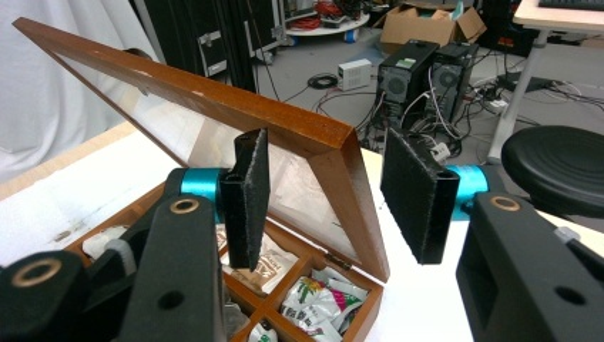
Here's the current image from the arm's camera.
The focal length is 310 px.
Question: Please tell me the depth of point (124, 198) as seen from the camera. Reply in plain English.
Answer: 0.41 m.

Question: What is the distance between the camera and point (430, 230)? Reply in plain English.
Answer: 0.08 m, roughly.

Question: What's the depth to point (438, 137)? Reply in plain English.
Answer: Estimated at 1.54 m.

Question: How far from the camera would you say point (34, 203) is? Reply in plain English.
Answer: Depth: 0.41 m.

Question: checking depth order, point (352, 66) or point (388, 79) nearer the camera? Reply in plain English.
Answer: Looks like point (388, 79).

